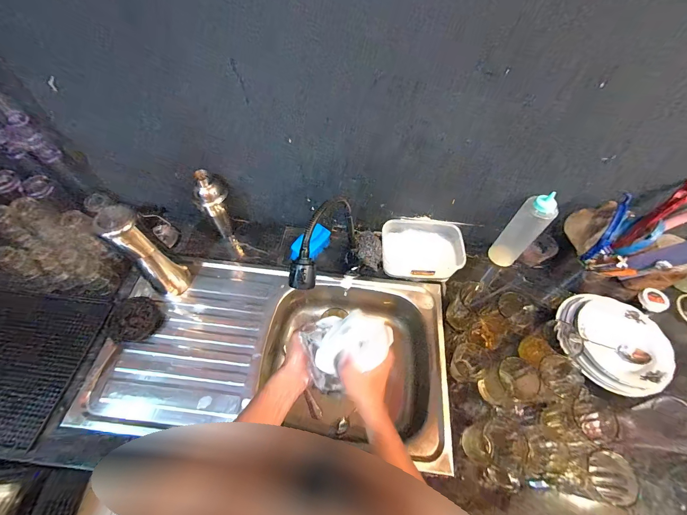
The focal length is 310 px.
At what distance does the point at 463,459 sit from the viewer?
583mm

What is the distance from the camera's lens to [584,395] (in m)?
0.57

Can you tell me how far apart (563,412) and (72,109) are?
116.8 centimetres

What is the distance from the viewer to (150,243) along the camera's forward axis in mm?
619

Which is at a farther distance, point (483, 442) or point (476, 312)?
point (476, 312)

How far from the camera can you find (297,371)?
505 mm

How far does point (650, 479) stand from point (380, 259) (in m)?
0.67

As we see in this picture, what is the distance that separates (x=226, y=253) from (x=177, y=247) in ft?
0.40

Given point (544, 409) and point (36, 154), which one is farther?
point (36, 154)

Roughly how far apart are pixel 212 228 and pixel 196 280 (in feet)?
0.47

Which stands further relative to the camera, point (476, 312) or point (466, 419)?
point (476, 312)

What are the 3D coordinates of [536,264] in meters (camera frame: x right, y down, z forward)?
(0.511, 0.019, 0.810)

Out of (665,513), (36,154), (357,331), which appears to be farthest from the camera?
(36,154)

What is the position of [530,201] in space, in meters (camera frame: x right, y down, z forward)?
(0.415, -0.125, 0.680)

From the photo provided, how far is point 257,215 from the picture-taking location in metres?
0.84

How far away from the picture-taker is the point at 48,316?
70.7 centimetres

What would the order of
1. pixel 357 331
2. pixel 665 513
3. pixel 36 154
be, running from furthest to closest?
pixel 36 154, pixel 665 513, pixel 357 331

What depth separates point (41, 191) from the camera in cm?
67.0

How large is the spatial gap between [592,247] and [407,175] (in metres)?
0.41

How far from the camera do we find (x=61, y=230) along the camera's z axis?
26.24 inches

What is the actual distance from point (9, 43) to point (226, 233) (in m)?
0.51

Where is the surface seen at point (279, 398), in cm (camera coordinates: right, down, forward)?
(-10.0, 22.1, 47.9)

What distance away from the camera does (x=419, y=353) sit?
0.78 metres
